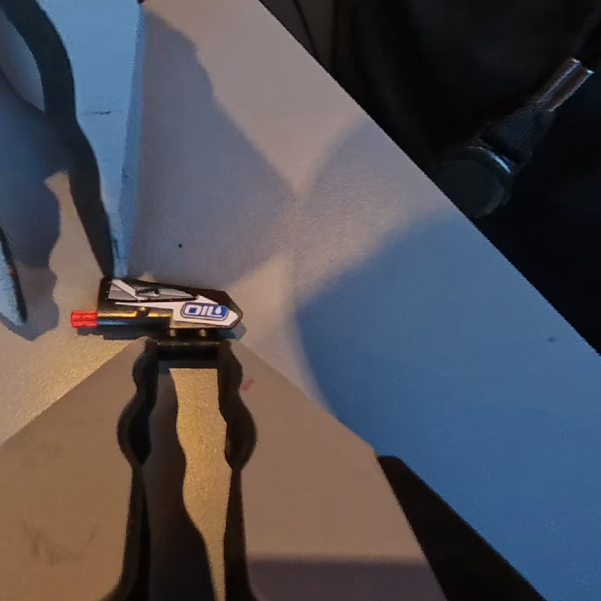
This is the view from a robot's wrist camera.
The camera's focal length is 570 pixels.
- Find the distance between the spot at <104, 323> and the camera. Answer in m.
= 0.145
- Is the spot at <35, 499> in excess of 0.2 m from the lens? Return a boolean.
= false
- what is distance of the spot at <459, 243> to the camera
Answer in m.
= 0.177
